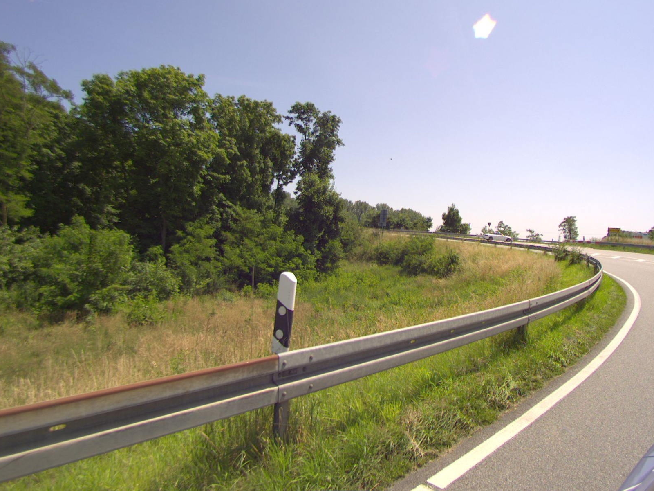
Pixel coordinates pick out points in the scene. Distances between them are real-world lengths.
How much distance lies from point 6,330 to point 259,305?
40.7ft

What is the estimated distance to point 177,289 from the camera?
90.0 feet

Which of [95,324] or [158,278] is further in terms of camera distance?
[158,278]

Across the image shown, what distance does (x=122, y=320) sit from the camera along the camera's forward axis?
2042cm

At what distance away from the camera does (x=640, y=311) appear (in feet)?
27.9

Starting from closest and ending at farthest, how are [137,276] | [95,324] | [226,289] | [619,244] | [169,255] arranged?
[95,324] < [137,276] < [169,255] < [226,289] < [619,244]

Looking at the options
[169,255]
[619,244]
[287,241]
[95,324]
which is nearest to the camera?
[95,324]

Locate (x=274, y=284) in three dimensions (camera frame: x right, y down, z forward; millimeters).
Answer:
(-4020, 2948, 31825)

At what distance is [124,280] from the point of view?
77.8 ft

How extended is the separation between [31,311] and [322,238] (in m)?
25.3

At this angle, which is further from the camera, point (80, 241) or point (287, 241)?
point (287, 241)

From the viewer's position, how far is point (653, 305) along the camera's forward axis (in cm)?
936

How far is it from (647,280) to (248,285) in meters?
27.1

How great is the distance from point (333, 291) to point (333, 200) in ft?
28.3

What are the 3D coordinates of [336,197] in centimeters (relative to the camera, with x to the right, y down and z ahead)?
(90, -427, 3788)

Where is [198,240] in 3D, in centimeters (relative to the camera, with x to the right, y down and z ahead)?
(-1016, -39, 3255)

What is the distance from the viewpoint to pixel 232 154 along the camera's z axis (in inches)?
1512

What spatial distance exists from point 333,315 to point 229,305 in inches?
250

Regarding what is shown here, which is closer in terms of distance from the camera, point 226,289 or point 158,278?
point 158,278

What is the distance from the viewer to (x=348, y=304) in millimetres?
27607

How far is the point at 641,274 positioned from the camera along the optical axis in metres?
16.6

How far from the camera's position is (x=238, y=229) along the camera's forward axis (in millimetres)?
33501

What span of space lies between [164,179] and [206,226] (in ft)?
15.1
